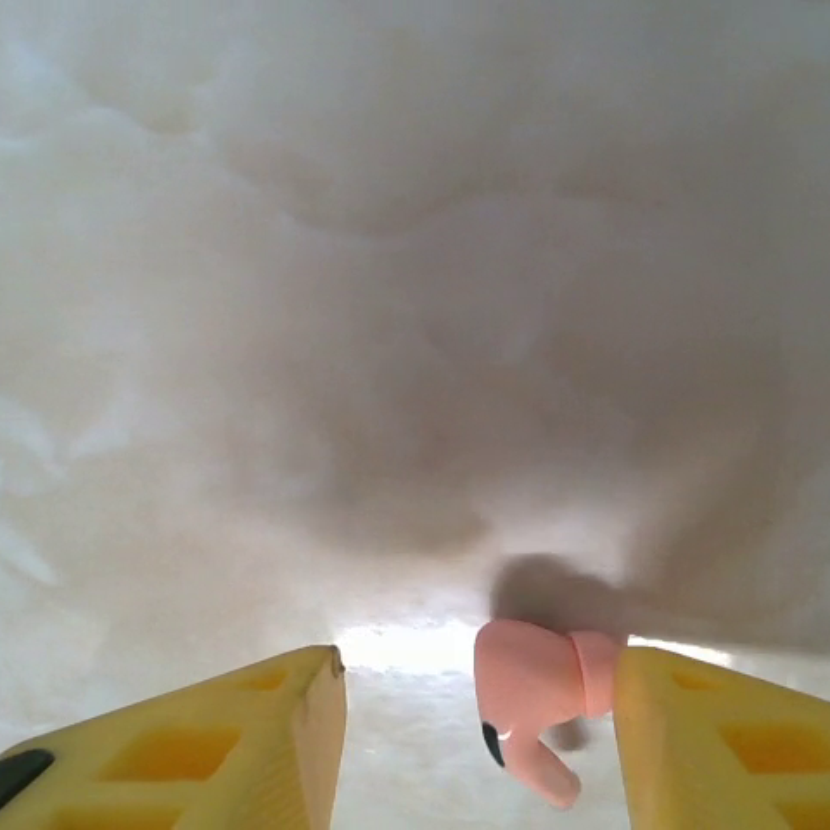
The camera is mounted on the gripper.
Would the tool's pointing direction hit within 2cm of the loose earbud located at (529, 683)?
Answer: yes
